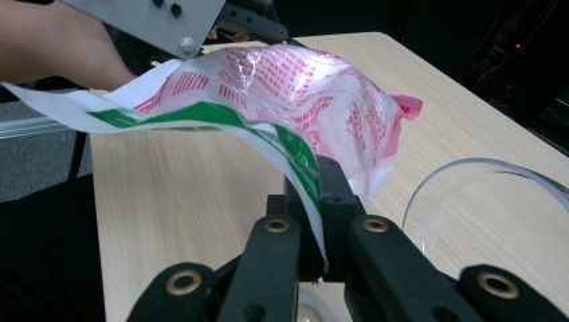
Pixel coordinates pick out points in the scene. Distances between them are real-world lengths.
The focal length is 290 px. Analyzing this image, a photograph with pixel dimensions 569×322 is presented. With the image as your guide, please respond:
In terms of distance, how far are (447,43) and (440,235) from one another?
1415 mm

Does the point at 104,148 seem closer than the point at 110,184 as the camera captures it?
No

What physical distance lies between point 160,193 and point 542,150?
524 millimetres

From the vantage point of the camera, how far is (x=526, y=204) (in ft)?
1.121

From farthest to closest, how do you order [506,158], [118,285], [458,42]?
[458,42] → [506,158] → [118,285]

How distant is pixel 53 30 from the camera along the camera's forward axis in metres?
0.184

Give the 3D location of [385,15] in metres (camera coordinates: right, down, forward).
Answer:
(0.516, -0.738, 1.457)

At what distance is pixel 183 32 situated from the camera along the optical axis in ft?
0.384

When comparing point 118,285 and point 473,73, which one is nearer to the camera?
point 118,285

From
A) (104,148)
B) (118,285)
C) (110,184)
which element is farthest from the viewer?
(104,148)

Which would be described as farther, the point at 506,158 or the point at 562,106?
the point at 562,106

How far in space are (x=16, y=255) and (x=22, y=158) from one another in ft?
3.308

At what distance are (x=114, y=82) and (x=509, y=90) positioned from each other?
2037mm

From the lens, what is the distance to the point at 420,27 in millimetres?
1413

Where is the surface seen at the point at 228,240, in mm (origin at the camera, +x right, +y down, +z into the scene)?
(-49, 71, 262)

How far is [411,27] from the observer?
4.714 feet

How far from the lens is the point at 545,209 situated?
341 millimetres

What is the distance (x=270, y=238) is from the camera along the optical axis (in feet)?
0.227

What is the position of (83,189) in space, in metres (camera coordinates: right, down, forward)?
(-0.250, 0.035, 0.362)

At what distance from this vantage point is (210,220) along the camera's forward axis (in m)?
0.274

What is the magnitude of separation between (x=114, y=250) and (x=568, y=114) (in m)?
2.270

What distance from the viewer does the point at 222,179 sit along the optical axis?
0.310 m

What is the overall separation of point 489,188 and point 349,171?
0.306 metres
